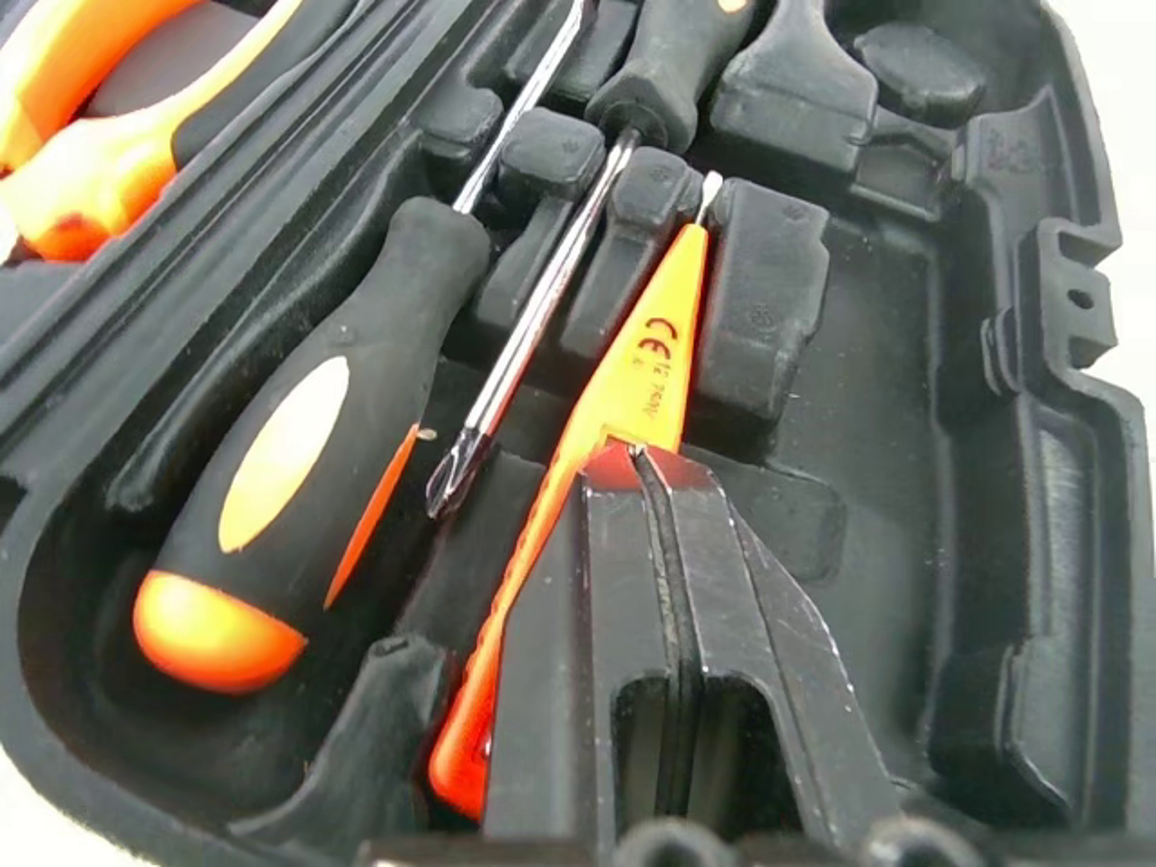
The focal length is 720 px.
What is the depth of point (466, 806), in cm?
7.8
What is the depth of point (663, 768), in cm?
6.1
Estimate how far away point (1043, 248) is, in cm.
13.1
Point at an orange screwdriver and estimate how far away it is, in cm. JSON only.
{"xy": [633, 405], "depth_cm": 10.9}
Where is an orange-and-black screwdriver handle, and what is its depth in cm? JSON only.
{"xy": [275, 524], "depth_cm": 8.9}
